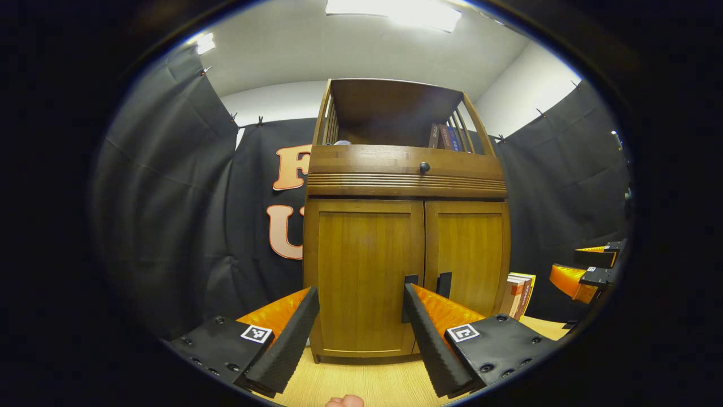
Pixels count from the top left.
Distance from camera to the point at (404,240): does it exceed 0.27 metres?
1: Yes
2: No
Answer: 1
How far off is the point at (419,174) from whoever took this picture?
1: 0.24 metres
2: 0.13 metres
3: 0.07 metres
4: 0.44 metres
Answer: 4
What's the camera's distance to the point at (243,210)?
1: 0.45 metres
2: 0.91 metres
Answer: 2
The point at (406,117) — depth?
1: 1.81 metres
2: 1.22 metres
3: 2.67 metres
4: 0.83 metres
Answer: 4
Say how far the point at (260,288) is from the point at (243,210).
1: 0.14 metres
2: 0.07 metres
3: 0.27 metres
4: 0.54 metres
Answer: 4
How far apart, point to point, are the point at (404,240) and the point at (399,137)?
1: 0.71 metres
2: 1.12 metres
Answer: 1
Between the point at (406,117) and the point at (419,174), what's the distance?
1: 0.16 metres
2: 0.59 metres
3: 0.31 metres
Answer: 2
